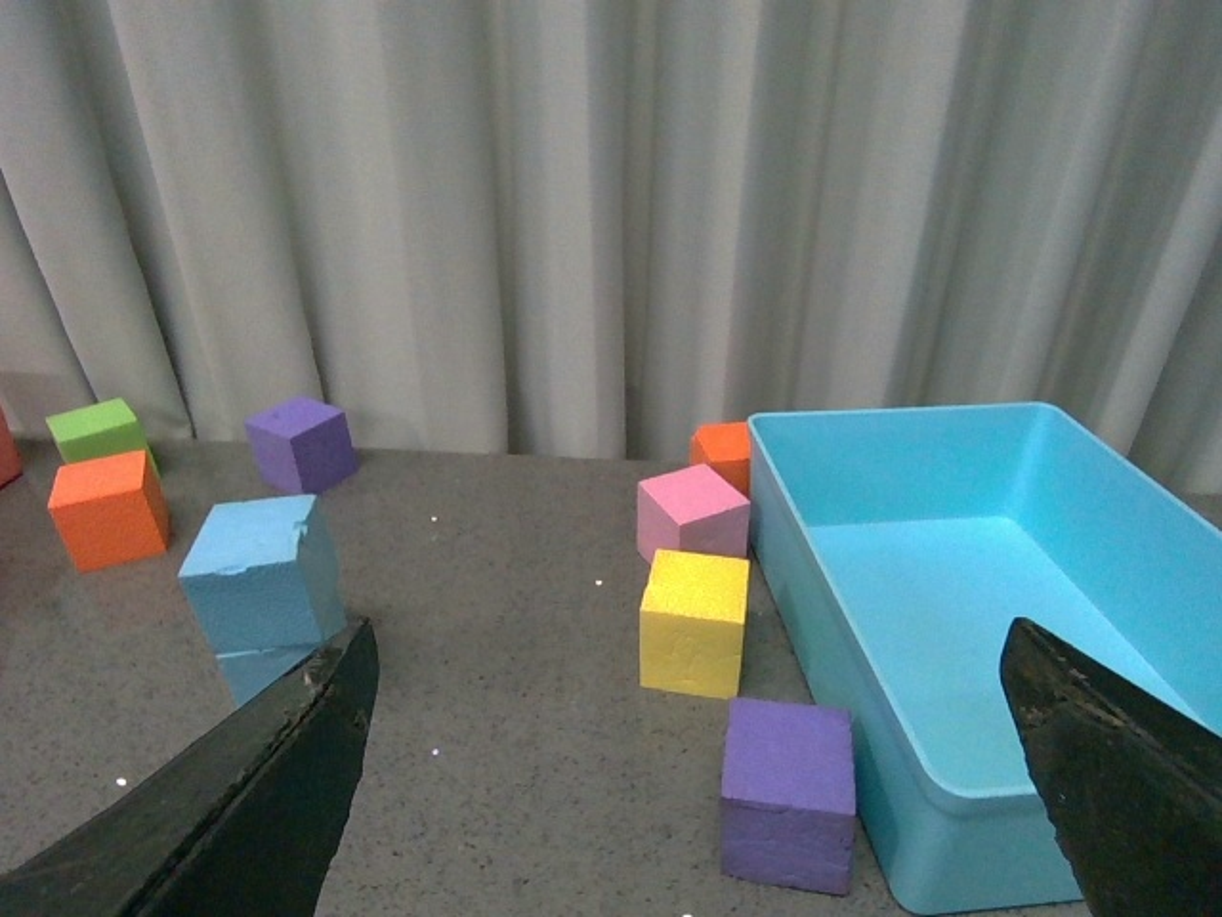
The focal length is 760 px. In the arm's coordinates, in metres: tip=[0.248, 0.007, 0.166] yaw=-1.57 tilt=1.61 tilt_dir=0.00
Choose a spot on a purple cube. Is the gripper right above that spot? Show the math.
Purple cube: pixel (787, 772)
Going straight down, the gripper lands: below the picture
Gap right in the picture ~ 0.064 m
Gap up in the picture ~ 0.157 m
Picture right, in the arm's axes = (cos(yaw), sin(yaw)) = (cos(-1.57), sin(-1.57)) = (0.001, -1.000)
Picture up, in the arm's axes = (-sin(yaw), cos(yaw)) = (1.000, 0.001)
Move = gap right * picture right + gap up * picture up = 0.064 * (0.001, -1.000) + 0.157 * (1.000, 0.001) = (0.157, -0.064) m
Target = tip + move = (0.248, 0.007) + (0.157, -0.064) = (0.405, -0.057) m
Length of the move = sqrt(0.157**2 + (-0.064)**2) = 0.170 m
Lined up (within 0.02 m)? 0.170 >= 0.02, so no
